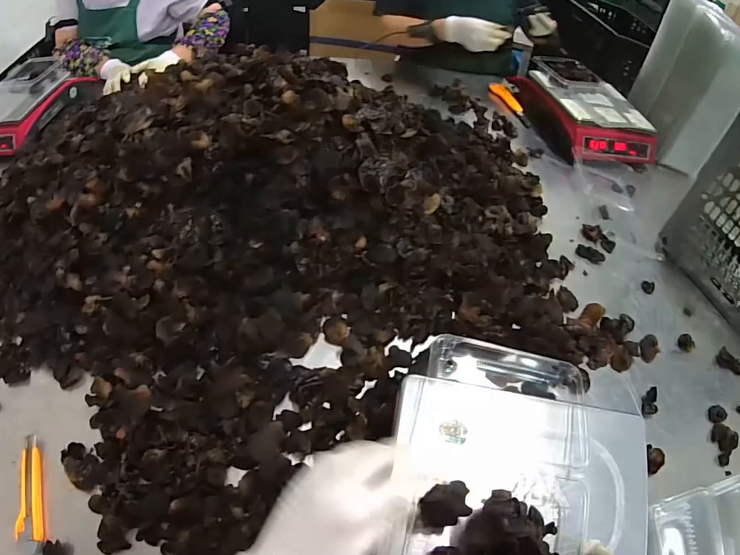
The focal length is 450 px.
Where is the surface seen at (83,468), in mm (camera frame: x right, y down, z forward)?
(-342, 220, 424)

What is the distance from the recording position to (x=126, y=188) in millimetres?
564

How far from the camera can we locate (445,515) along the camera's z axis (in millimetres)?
335

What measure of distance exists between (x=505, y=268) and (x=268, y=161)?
14.72 inches

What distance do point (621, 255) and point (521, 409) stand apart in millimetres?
497

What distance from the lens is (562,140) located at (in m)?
1.008

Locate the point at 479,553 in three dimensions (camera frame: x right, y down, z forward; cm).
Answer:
(9.8, 22.2, 31.5)

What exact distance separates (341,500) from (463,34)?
0.976m

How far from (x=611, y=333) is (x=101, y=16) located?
1542 millimetres

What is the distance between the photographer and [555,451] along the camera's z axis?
0.411 m

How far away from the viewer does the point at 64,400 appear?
0.485m

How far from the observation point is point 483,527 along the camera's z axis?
12.92 inches

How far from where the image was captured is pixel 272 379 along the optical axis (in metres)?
0.517

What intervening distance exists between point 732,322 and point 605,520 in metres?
0.651

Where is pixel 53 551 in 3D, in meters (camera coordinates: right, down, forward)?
(-0.358, 0.302, 0.346)

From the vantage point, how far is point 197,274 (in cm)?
58.7

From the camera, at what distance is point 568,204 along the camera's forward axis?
2.805ft
